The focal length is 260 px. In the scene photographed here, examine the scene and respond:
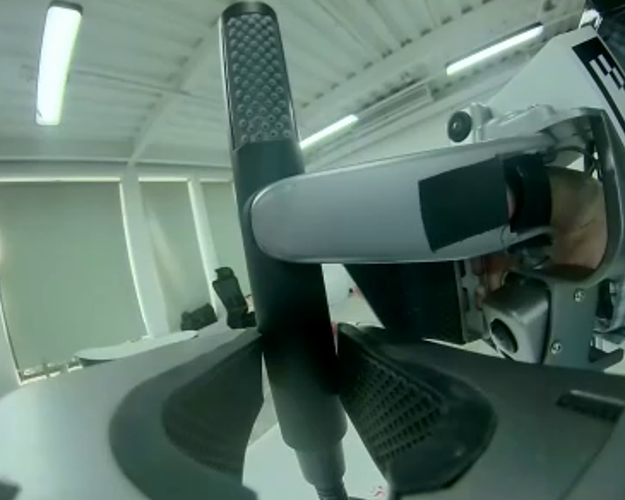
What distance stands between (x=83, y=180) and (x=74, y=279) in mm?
1284

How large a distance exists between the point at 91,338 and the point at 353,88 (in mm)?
4448

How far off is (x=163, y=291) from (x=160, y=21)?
321.5cm

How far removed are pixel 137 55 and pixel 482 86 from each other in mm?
4356

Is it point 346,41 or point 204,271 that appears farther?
point 204,271

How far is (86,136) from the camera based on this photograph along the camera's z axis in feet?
7.392

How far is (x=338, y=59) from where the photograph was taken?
229.1cm

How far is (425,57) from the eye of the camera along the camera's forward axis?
2248 millimetres

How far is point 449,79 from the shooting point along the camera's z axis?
3.242 m

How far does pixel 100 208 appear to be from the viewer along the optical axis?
2.774 m

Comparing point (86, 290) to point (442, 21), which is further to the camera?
point (86, 290)

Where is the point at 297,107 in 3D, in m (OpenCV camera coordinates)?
(-0.197, -1.934, 3.160)

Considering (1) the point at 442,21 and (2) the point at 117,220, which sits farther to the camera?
(2) the point at 117,220

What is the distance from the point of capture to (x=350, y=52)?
2.215 metres

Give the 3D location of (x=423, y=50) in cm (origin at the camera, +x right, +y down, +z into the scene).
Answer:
(125.7, -208.7, 216.4)

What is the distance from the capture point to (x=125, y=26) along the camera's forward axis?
45.54 inches

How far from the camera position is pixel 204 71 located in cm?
176.5
